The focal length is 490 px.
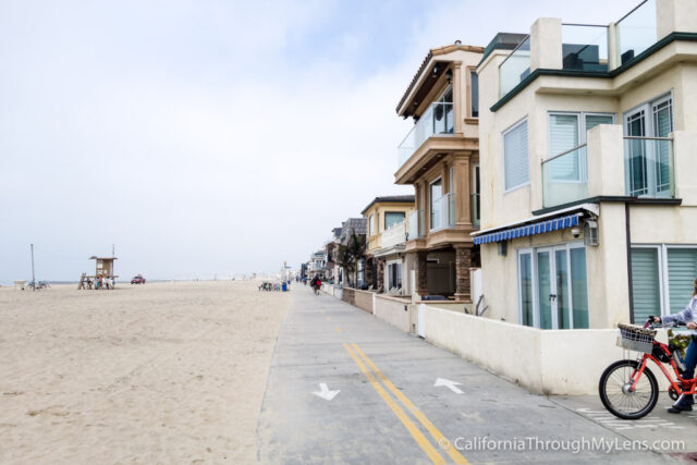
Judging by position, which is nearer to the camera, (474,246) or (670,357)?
(670,357)

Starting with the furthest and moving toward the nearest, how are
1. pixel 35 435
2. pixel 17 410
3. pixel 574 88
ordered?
pixel 574 88
pixel 17 410
pixel 35 435

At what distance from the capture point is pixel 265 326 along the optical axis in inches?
737

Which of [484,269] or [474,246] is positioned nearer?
[484,269]

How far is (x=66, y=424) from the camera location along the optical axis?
21.1 feet

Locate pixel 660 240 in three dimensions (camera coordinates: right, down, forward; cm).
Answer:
(543, 13, 854)

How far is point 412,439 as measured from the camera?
5.57 meters

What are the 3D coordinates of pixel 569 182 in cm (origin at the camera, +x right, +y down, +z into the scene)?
(453, -103, 1009)

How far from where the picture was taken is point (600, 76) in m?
10.7

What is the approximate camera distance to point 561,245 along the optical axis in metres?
10.1

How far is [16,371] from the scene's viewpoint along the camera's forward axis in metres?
9.84

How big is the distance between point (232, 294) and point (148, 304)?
1544 centimetres

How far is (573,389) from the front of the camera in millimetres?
7398

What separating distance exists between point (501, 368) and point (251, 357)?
5783 mm

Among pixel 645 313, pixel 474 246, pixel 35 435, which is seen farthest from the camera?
pixel 474 246

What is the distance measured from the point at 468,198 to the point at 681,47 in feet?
29.7

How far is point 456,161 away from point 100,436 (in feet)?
47.7

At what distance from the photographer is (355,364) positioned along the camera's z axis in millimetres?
10320

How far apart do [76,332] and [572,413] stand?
15329mm

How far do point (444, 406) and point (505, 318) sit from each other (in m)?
6.12

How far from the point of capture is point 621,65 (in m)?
10.5

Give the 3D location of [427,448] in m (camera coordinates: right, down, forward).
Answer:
(0.85, 2.32, 5.29)

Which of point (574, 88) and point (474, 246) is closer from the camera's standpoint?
point (574, 88)
